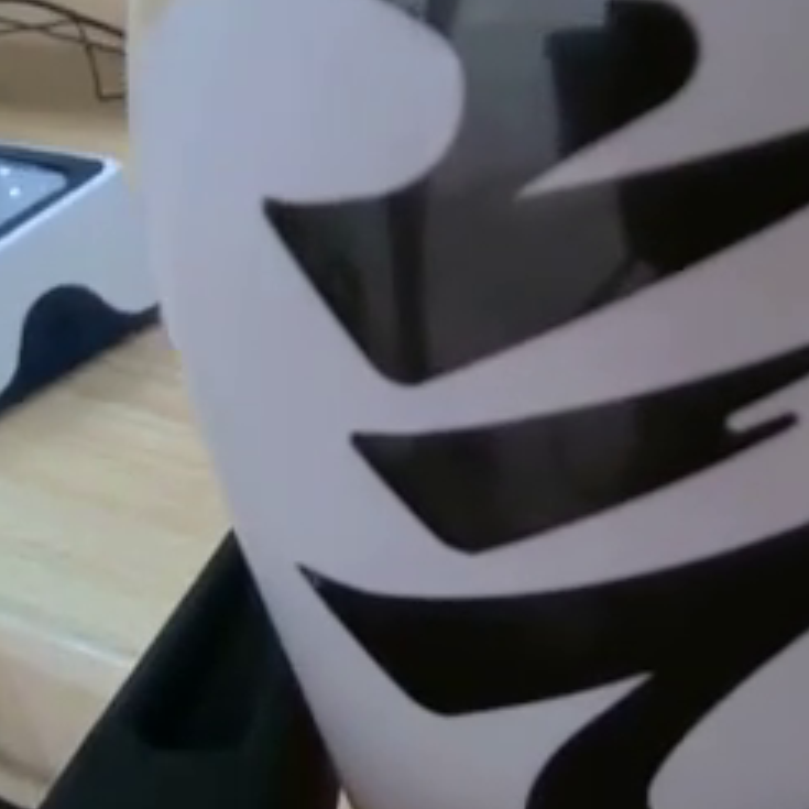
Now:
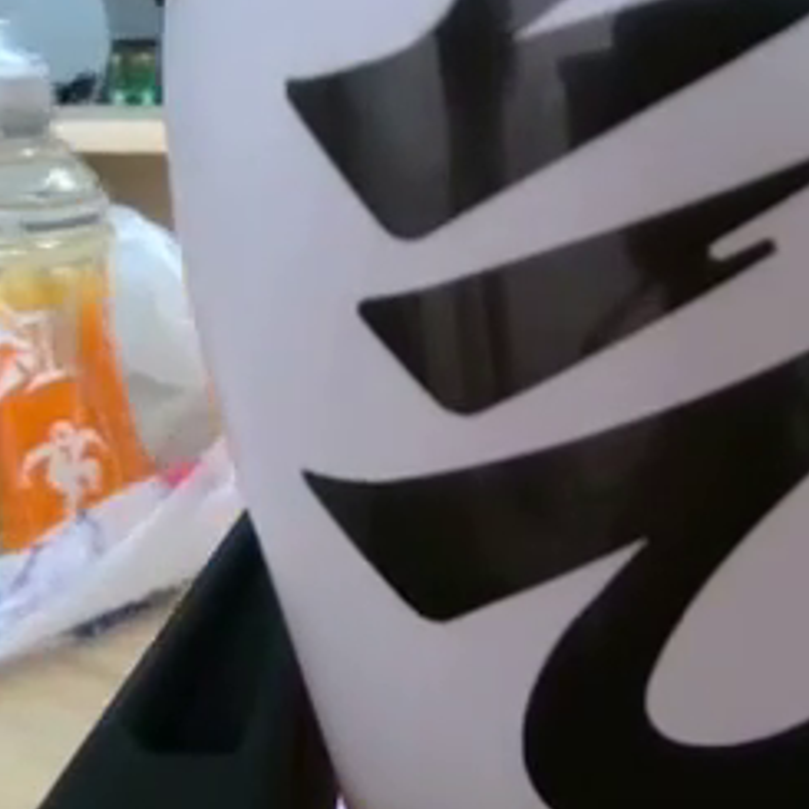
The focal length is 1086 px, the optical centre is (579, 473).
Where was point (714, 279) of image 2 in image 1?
moved
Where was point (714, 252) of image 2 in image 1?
moved
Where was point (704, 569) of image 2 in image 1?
moved
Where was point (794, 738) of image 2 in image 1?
moved
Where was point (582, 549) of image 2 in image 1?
moved
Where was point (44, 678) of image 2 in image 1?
out of view
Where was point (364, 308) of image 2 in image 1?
moved
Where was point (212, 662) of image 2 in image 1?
on the gripper
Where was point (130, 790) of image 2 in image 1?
on the gripper
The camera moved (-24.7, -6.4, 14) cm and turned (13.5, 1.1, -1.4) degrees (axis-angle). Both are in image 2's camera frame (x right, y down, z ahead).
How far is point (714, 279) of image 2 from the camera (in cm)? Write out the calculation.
Same point in image 1: it moved, so can't triangulate
Depth ~ 5.5 cm
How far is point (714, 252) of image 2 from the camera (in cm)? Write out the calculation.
Same point in image 1: it moved, so can't triangulate
Depth ~ 5.5 cm
